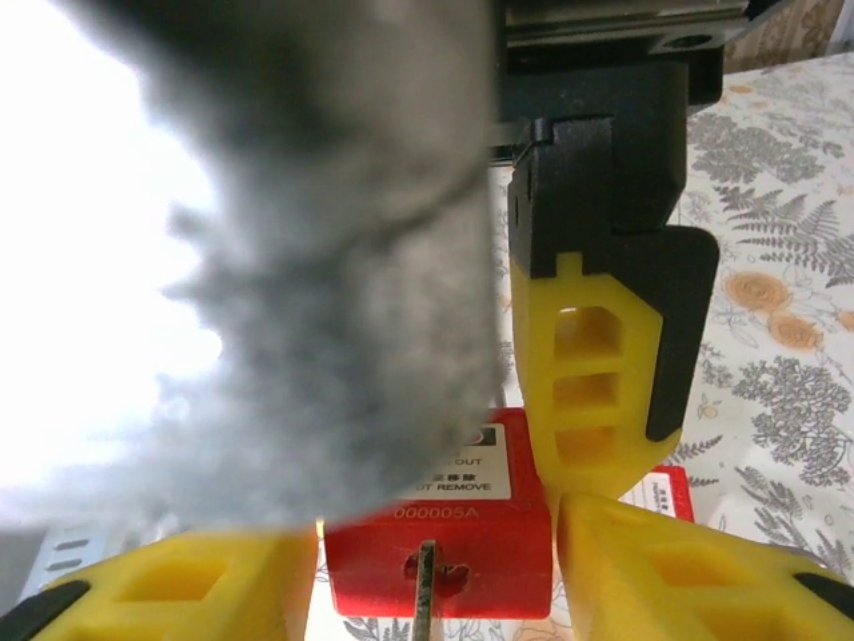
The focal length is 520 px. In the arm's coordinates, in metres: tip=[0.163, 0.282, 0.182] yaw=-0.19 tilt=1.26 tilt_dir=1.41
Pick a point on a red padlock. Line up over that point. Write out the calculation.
Red padlock: at (454, 541)
Spot straight below the gripper: (437, 518)
Error right in the image ~ 0.003 m
Error up in the image ~ -0.006 m
Image right, in the arm's axes = (cos(yaw), sin(yaw)) = (cos(-0.19), sin(-0.19)) = (0.982, -0.189)
Image up, in the arm's axes = (-sin(yaw), cos(yaw)) = (0.189, 0.982)
Move = error right * image right + error up * image up = 0.003 * (0.982, -0.189) + (-0.006) * (0.189, 0.982) = (0.002, -0.006) m
Goal = tip + move = (0.163, 0.282) + (0.002, -0.006) = (0.165, 0.276) m
Length of the move = sqrt(0.002**2 + (-0.006)**2) = 0.006 m
Lined up before moving (within 0.02 m)? 0.006 < 0.02, so yes
